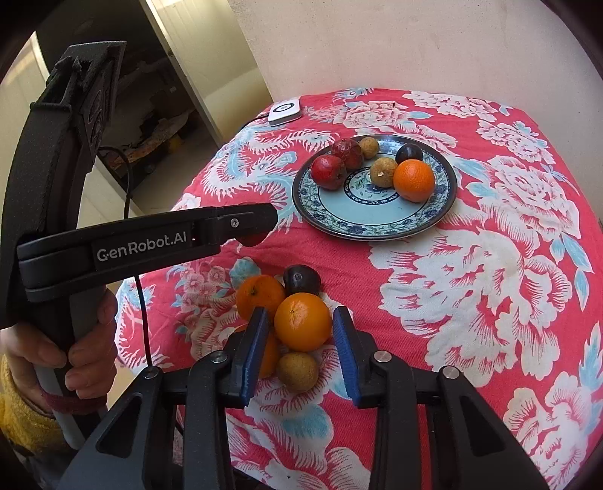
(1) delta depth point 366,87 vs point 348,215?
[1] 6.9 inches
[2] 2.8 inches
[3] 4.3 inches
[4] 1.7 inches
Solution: [1] 6.9 inches
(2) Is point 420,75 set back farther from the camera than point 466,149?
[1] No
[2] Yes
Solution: [2] Yes
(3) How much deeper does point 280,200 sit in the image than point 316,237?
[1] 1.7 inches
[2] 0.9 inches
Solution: [1] 1.7 inches
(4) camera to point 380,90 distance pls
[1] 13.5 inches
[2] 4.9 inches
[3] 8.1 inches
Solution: [1] 13.5 inches
